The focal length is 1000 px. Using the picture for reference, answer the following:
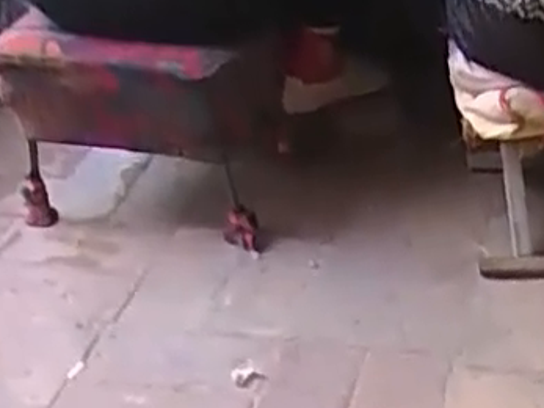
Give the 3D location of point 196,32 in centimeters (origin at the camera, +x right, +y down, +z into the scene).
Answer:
(-9.9, -23.7, 145.2)

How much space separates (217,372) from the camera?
4.120 feet

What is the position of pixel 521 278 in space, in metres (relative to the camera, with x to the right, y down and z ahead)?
(0.356, 0.106, 1.393)

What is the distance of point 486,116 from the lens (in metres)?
1.292

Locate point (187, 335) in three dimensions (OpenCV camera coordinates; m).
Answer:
(-0.107, 0.173, 1.332)

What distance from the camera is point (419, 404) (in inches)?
46.63

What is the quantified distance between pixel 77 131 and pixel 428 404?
576mm

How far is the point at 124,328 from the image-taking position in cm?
134.6

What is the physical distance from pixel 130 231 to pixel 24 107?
0.771 feet

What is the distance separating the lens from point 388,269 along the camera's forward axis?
1394 millimetres

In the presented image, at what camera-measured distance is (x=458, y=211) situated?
1.621 metres

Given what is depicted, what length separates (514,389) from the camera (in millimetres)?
1197

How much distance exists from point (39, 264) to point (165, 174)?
286 mm

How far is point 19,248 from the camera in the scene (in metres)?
1.522

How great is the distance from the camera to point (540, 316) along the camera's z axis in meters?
1.324
